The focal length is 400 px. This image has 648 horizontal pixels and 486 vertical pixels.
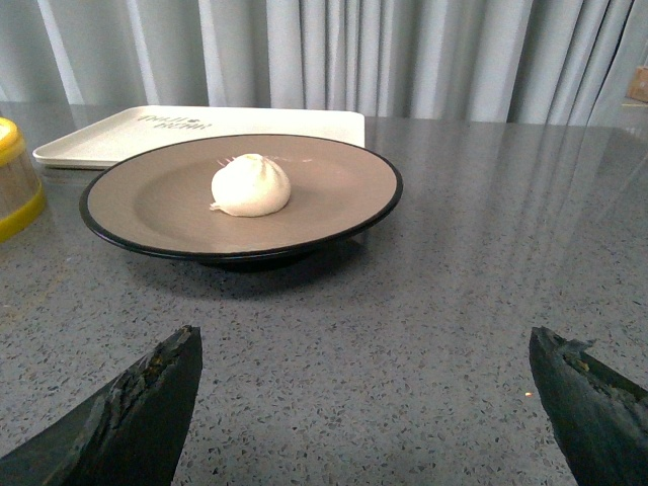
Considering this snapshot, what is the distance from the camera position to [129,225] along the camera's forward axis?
25.3 centimetres

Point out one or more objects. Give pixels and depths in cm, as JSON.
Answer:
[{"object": "bun", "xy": [250, 184], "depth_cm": 28.4}, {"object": "tray", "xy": [123, 137], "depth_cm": 55.5}]

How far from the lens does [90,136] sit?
0.55 metres

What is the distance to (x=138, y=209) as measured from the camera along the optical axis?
285mm

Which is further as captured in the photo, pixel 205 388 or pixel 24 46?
pixel 24 46

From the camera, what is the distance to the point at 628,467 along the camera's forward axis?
2.81 inches

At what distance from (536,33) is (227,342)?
0.66 meters

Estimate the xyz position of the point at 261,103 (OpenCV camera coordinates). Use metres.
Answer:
(-0.115, -0.264, 0.738)

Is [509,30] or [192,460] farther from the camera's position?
[509,30]

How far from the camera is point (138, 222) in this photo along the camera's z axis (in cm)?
26.7

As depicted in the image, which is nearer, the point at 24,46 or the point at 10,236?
the point at 10,236

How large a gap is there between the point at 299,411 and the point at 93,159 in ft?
1.31

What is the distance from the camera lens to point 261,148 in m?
0.38

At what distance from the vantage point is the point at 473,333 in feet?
0.74

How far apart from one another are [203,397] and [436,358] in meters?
0.12

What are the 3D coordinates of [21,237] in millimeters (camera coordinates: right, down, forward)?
(-240, -8, 317)

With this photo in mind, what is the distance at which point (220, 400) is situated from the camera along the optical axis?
0.18 metres

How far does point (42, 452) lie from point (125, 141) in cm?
55.5
